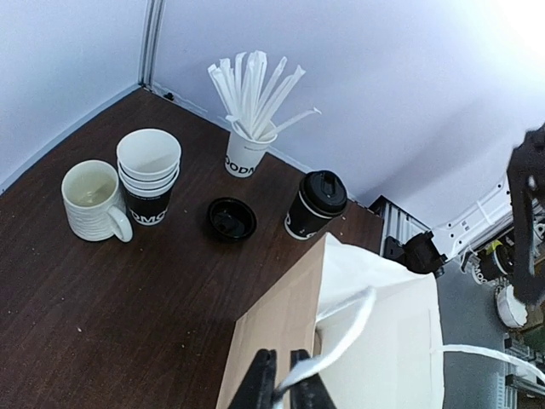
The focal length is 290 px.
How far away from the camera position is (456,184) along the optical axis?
0.611m

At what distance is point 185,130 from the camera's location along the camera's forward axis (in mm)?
596

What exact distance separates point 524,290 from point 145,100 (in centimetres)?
74.4

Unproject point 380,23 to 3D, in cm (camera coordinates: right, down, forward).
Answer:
(18.7, -35.4, 43.2)

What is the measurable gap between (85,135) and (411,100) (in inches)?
26.74

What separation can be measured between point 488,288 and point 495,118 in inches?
19.87

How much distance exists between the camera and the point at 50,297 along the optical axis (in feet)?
1.017

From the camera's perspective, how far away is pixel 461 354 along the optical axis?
513 mm

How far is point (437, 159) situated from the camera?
587 millimetres

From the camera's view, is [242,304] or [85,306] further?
[242,304]

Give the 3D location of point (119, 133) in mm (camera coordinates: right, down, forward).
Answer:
(-339, -169, 525)

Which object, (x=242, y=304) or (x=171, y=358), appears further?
(x=242, y=304)

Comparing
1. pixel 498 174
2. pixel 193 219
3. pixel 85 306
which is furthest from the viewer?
pixel 498 174

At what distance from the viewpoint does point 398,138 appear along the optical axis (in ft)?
1.924

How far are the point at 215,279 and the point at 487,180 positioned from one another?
0.649 m

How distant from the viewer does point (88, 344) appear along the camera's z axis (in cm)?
30.2

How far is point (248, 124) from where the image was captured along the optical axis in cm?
48.8
